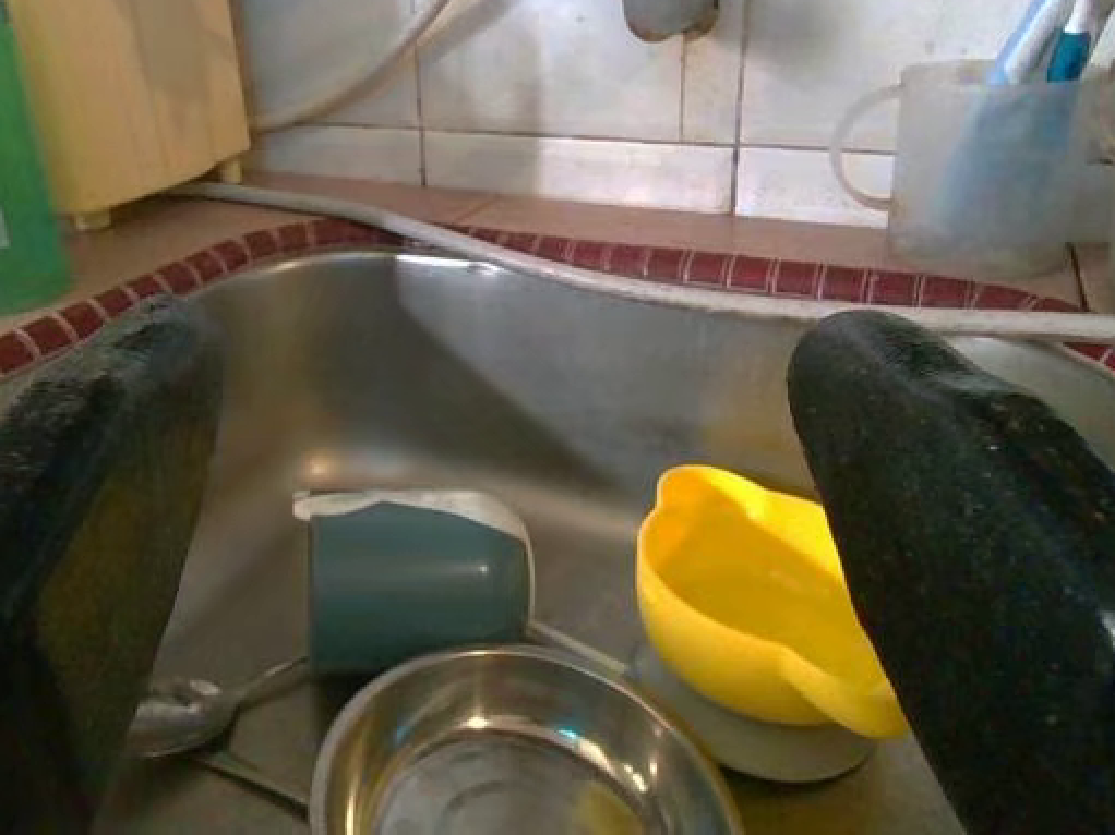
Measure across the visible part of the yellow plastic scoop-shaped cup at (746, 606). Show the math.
Real span ≈ 12.3 cm
Edge pixels: (692, 466), (794, 728)
Span in the image = sqrt((794 - 692)^2 + (728 - 466)^2) = 281 px
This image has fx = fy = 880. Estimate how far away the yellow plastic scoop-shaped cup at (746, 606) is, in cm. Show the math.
Depth = focal length * real span / span in the image = 880 * 12.3 / 281 = 38.5 cm
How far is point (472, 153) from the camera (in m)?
0.547
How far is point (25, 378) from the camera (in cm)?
37.7
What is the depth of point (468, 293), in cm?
46.9
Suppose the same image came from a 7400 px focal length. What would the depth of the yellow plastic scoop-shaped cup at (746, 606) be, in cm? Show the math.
Depth = focal length * real span / span in the image = 7400 * 12.3 / 281 = 323.9 cm
